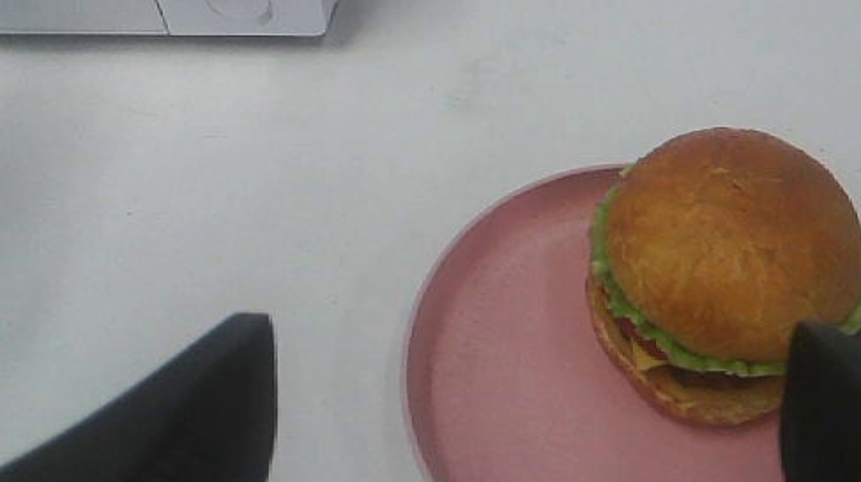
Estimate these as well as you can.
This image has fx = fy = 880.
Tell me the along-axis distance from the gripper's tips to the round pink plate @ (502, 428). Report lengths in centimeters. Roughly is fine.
about 20 centimeters
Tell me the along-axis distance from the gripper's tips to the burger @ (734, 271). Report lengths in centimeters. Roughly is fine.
about 18 centimeters
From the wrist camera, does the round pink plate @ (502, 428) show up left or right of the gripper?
left
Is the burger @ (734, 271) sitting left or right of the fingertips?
right
